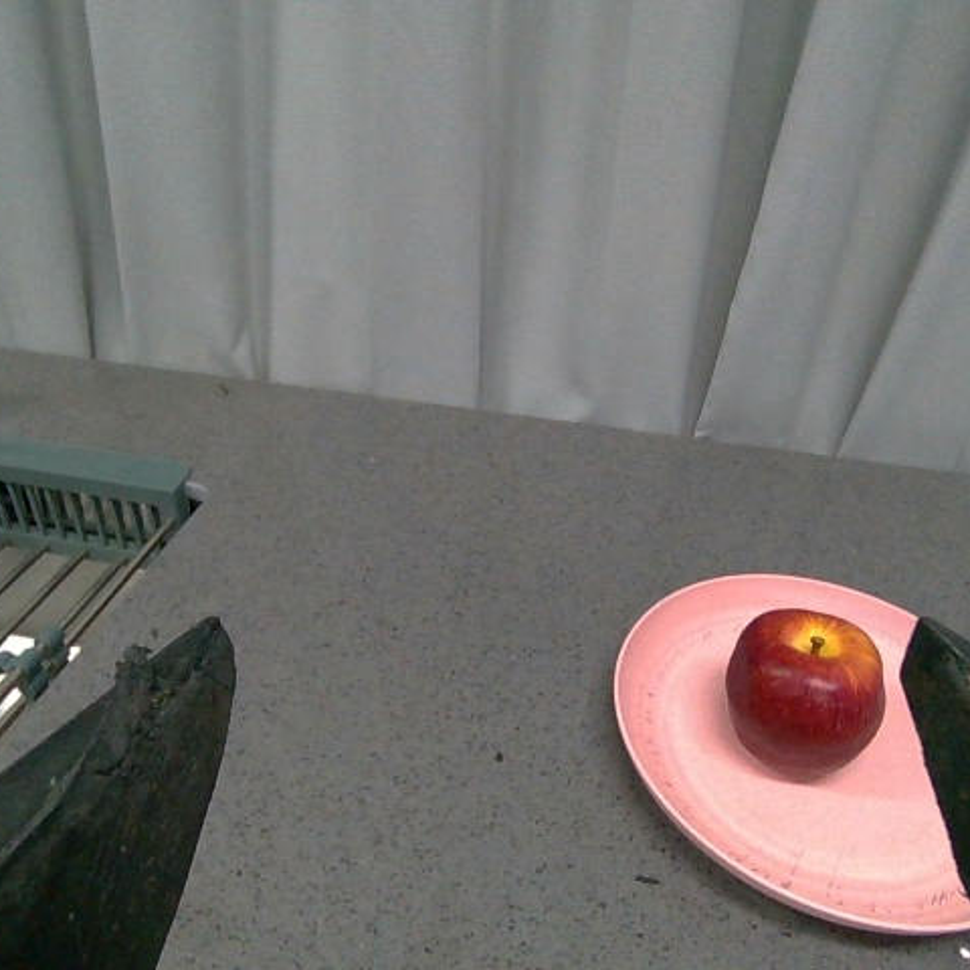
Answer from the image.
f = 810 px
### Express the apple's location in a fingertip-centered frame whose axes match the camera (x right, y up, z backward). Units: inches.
(5.6, -2.7, -11.3)

